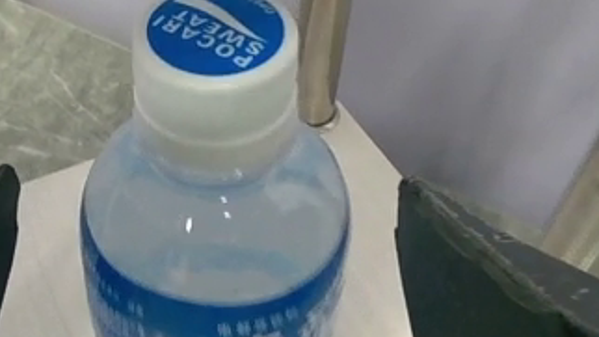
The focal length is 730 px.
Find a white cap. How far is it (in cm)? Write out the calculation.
Location: (214, 45)
Edges: (134, 79), (294, 79)
Size in pixels = 294 − 134 = 160 px
Real size ≈ 2.8 cm
Distance from the camera = focal length × real size / size in pixels = 730 × 2.8 / 160 = 12.8 cm
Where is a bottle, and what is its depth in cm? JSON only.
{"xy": [214, 203], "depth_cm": 13.9}
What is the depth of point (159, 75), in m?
0.123
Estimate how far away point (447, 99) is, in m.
0.453
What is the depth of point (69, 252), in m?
0.334
